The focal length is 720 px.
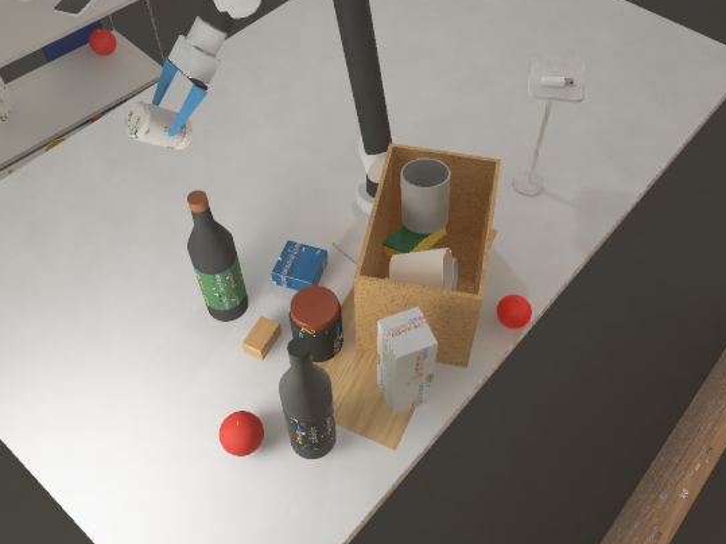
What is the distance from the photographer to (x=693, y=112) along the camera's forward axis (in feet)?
5.396

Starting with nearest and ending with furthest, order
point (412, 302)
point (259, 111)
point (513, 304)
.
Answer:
point (412, 302)
point (513, 304)
point (259, 111)

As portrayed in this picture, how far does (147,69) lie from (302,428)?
1.389 metres

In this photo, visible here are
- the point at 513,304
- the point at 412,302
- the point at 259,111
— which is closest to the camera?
the point at 412,302

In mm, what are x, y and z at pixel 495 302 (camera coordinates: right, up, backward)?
(248, -57, -1349)

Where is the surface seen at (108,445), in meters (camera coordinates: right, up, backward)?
(-0.414, -0.282, -1.198)

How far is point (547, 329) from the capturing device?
85.57 inches

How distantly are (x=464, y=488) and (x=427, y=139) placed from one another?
0.921m

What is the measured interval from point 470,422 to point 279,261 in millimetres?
902

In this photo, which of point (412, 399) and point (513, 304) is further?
point (513, 304)

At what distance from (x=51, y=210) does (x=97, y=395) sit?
1.472 ft

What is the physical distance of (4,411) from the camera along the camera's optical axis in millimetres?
1235

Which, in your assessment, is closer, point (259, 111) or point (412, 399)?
point (412, 399)

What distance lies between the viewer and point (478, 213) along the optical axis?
1376 millimetres

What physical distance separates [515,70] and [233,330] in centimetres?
94.4

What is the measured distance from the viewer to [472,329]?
116.4cm

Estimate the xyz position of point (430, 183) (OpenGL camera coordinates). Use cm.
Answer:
(11.8, 15.5, -125.8)

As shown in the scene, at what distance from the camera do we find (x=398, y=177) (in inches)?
52.79

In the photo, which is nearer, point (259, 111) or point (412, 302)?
point (412, 302)

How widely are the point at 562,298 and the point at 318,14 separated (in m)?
1.118

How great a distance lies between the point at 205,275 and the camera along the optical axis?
121.2cm

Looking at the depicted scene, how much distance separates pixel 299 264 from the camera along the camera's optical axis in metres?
1.356

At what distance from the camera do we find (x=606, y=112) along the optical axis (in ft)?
5.401
